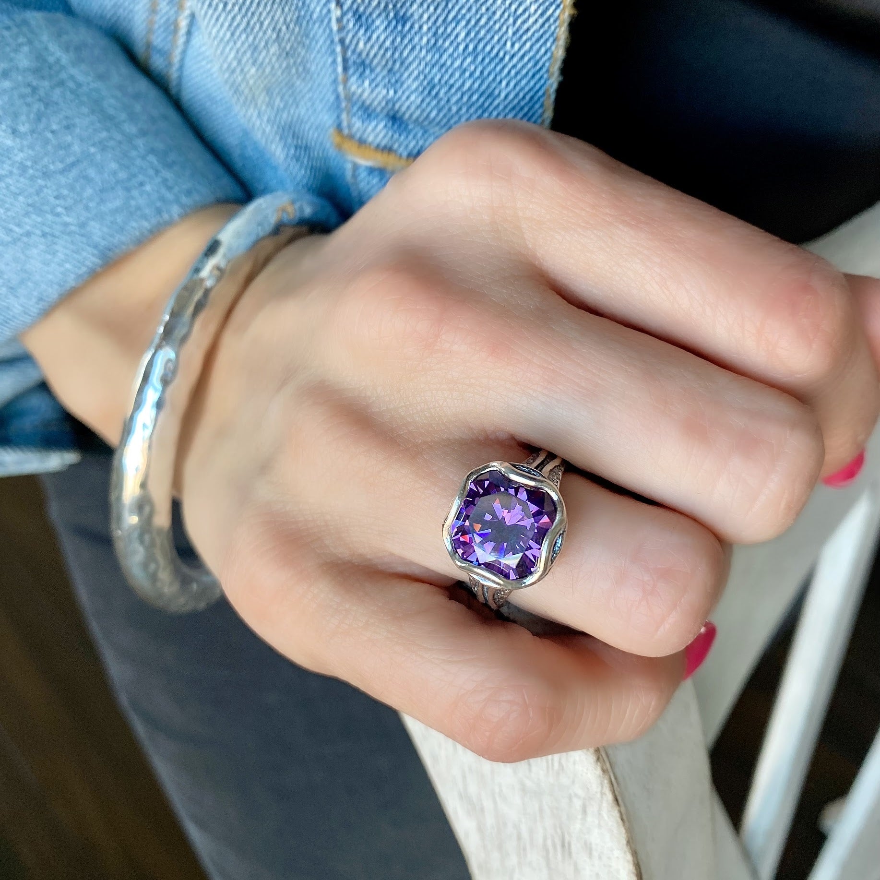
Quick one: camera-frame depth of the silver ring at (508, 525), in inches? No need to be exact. About 6 in
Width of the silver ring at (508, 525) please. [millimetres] About 22 mm
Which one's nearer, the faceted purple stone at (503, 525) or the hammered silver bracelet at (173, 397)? The faceted purple stone
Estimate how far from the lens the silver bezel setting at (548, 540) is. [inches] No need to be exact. About 6 in
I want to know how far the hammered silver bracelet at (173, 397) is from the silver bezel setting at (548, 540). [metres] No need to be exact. About 0.07 m
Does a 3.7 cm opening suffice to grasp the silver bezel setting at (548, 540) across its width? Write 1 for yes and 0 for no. 1
